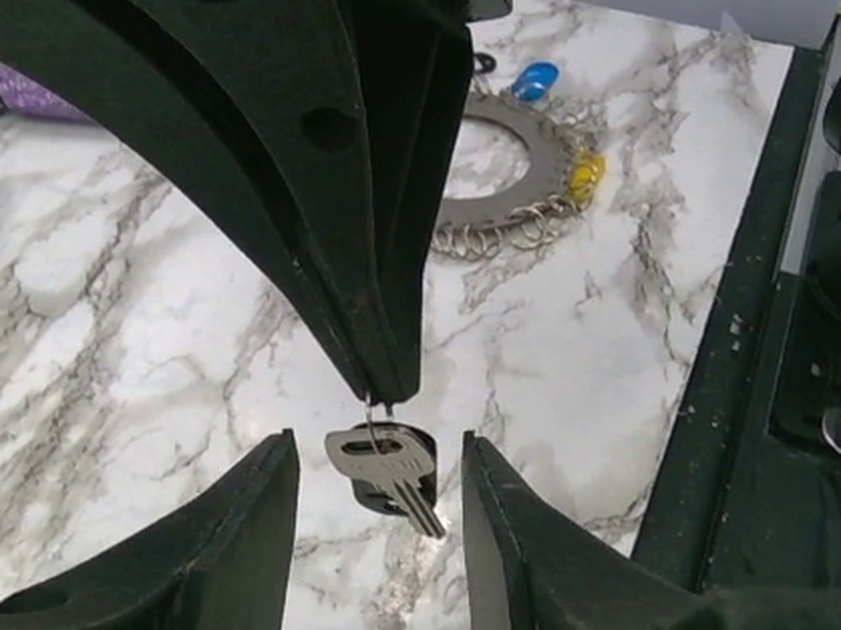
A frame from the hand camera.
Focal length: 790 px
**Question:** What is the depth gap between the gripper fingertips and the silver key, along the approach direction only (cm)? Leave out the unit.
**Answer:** 1.7

